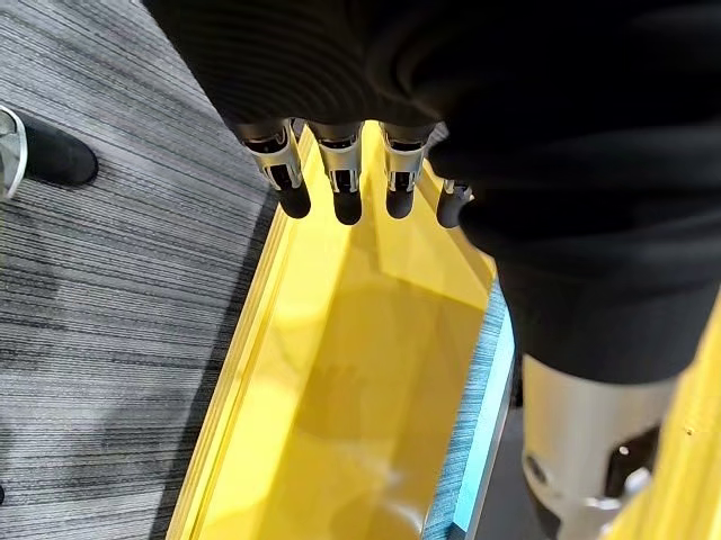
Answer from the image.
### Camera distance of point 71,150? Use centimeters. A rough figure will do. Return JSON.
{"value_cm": 41}

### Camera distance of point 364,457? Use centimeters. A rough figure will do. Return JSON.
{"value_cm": 50}

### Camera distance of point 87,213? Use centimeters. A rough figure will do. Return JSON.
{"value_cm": 44}

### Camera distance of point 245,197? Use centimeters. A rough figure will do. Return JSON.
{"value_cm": 55}

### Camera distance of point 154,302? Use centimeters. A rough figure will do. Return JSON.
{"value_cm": 49}

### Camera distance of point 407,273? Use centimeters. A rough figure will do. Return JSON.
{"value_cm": 51}

